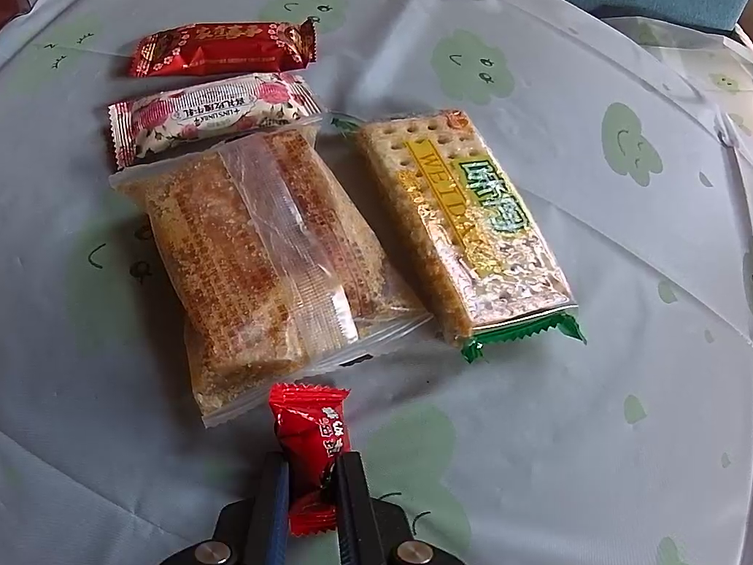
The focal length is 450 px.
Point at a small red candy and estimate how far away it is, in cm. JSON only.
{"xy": [314, 421], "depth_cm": 11.6}
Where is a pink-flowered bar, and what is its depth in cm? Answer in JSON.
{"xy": [215, 118], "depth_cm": 14.8}
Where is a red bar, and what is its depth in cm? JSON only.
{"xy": [222, 49], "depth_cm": 15.9}
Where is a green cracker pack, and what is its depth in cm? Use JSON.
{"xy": [467, 224], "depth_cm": 13.4}
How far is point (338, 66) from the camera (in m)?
0.176
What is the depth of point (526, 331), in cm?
13.1
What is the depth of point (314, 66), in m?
0.175
